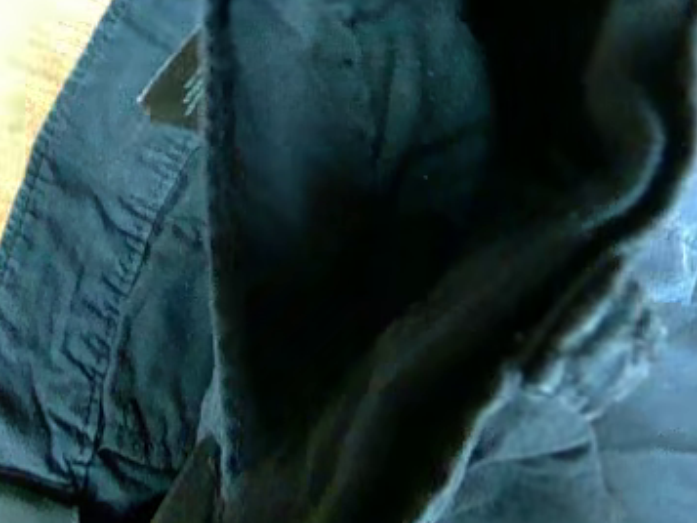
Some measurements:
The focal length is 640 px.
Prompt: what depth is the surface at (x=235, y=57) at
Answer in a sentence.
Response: The camera is 6.9 inches from the surface at (x=235, y=57).

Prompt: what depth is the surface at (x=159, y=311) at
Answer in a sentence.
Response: The camera is 8.0 inches from the surface at (x=159, y=311).

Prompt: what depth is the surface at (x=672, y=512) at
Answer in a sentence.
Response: The camera is 13.4 inches from the surface at (x=672, y=512).

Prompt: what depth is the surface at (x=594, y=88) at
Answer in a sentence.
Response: The camera is 8.4 inches from the surface at (x=594, y=88).

